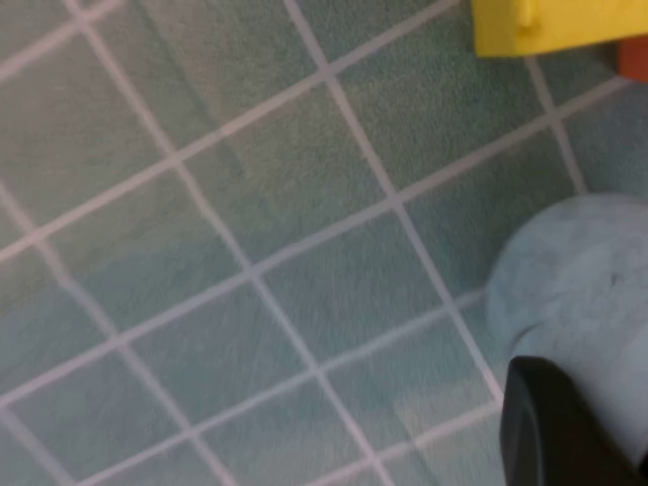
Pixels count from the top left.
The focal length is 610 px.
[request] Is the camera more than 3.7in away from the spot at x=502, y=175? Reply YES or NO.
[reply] YES
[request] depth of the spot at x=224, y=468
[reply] Roughly 8.2in from the viewpoint.
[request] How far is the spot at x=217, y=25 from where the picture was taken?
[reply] Around 6.3in.
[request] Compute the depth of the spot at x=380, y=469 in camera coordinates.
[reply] It's 8.3in away.
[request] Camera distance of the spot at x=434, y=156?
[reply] About 6.8in.
